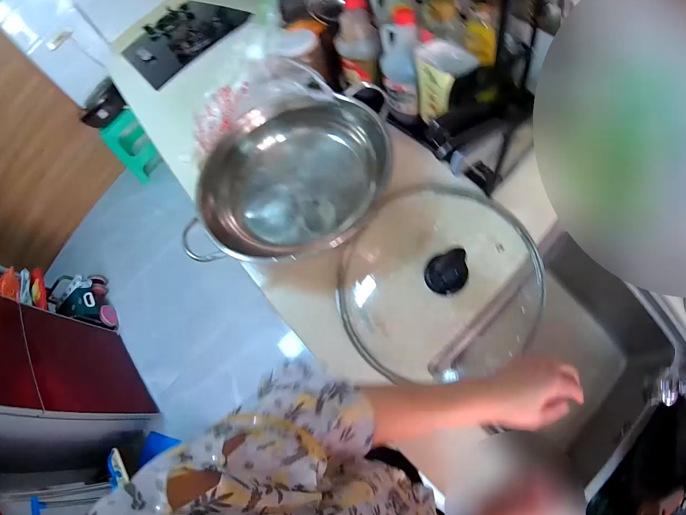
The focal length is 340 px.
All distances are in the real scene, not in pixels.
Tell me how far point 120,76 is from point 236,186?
3.528 ft

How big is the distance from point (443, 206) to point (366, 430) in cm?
35.6

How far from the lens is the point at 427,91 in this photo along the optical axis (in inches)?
17.27

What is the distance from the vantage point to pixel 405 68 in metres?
0.46

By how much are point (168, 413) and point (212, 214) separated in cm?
128.8

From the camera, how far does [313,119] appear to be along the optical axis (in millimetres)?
562

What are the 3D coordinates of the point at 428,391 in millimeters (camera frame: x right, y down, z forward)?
(85, 132, 308)

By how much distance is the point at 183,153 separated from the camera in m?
0.67

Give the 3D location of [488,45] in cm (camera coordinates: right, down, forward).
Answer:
(19.4, -28.5, 35.6)

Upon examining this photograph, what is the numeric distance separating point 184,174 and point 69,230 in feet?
6.95

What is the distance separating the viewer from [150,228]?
190.1cm

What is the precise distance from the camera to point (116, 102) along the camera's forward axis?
4.984 feet

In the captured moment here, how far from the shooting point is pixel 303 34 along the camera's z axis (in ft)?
1.72

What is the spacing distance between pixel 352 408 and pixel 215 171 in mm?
452

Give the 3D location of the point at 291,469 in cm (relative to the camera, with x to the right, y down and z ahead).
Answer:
(-3.5, 14.8, 20.0)

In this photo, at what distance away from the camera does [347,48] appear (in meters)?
0.49

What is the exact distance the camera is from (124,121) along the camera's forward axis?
5.353 feet
